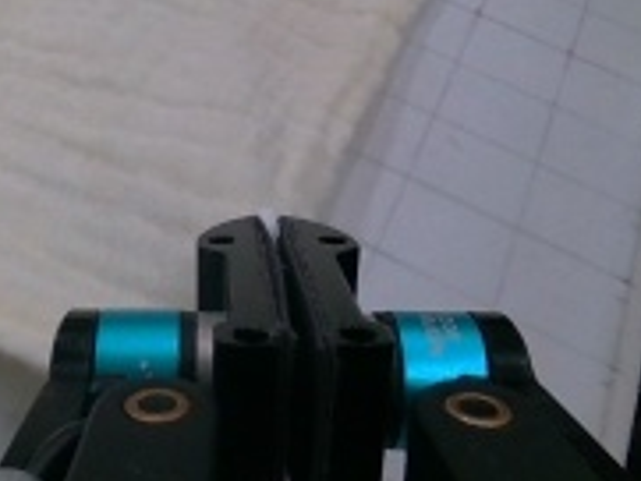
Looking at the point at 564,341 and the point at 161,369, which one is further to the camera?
the point at 564,341

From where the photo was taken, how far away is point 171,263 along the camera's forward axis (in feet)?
0.444

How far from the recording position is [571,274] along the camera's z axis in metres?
0.159

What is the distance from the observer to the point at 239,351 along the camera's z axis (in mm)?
77

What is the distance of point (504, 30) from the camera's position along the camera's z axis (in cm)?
19.7

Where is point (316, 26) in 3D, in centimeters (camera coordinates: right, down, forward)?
(-0.2, -4.9, 18.0)

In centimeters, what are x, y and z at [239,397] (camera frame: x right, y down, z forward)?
(-0.9, 1.6, 7.8)

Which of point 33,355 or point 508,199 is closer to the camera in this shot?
point 33,355

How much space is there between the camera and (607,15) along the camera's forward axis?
21.0 cm

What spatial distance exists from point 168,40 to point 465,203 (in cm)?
7.2

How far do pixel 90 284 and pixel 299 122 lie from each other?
58 millimetres

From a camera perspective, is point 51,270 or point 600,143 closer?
point 51,270

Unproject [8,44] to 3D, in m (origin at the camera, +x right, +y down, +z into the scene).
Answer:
(-0.065, -0.041, 0.153)

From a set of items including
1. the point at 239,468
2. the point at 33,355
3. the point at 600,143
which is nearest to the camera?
the point at 239,468

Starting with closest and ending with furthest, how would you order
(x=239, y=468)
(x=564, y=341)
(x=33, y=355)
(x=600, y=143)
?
(x=239, y=468)
(x=33, y=355)
(x=564, y=341)
(x=600, y=143)

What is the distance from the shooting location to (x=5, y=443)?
11.0 cm

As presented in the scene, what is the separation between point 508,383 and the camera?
0.273 ft

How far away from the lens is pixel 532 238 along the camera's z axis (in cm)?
16.1

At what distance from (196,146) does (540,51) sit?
0.092 metres

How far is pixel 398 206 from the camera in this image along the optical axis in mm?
157

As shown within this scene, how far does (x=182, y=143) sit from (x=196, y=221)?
0.061ft

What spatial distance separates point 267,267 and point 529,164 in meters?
0.094

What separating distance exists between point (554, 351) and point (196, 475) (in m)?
0.101
